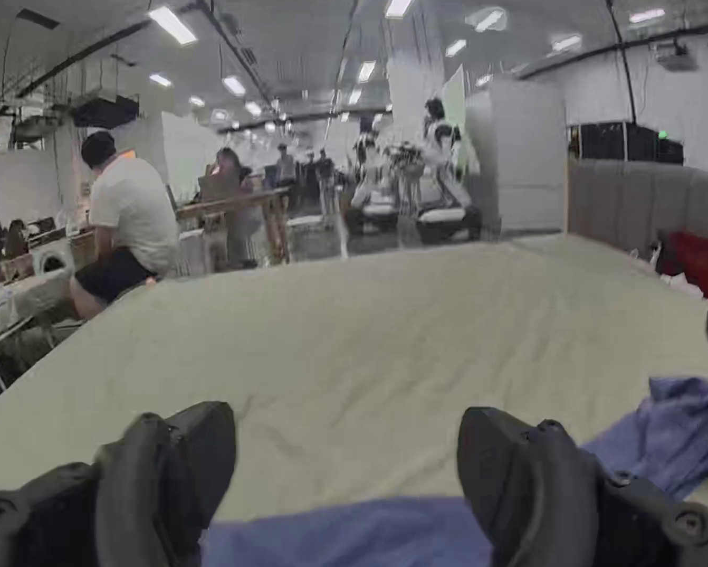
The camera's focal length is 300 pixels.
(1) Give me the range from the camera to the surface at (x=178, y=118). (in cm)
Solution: approximately 585.8 centimeters
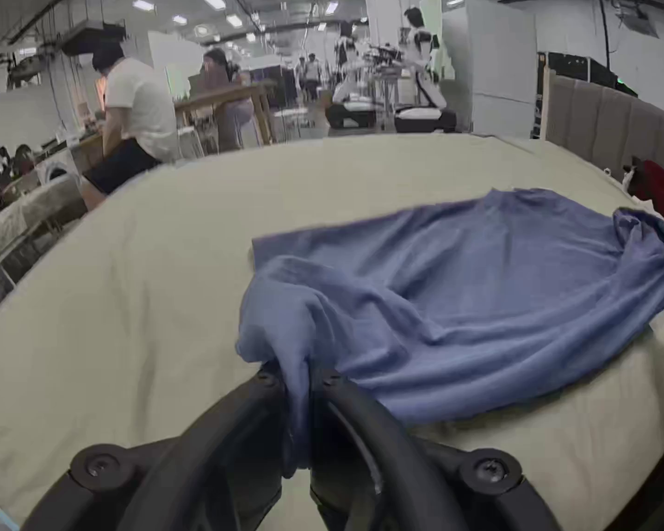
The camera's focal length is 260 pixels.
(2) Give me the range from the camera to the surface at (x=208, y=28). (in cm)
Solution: approximately 488.0 centimeters
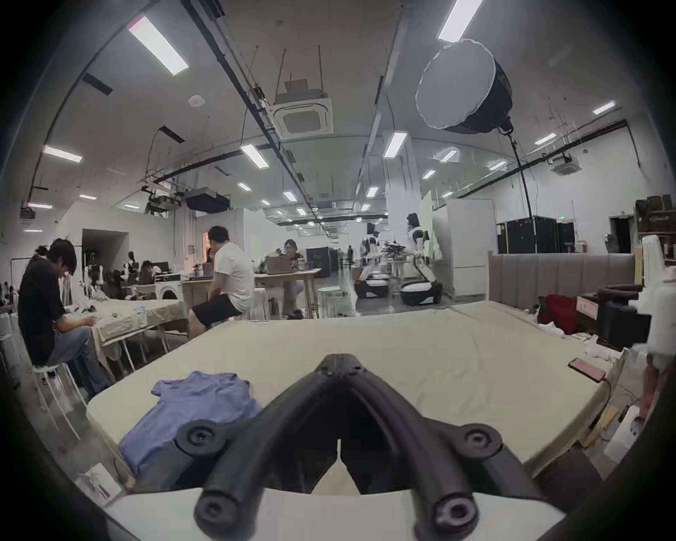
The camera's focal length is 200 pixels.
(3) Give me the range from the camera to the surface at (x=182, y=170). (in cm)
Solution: approximately 389.6 centimeters
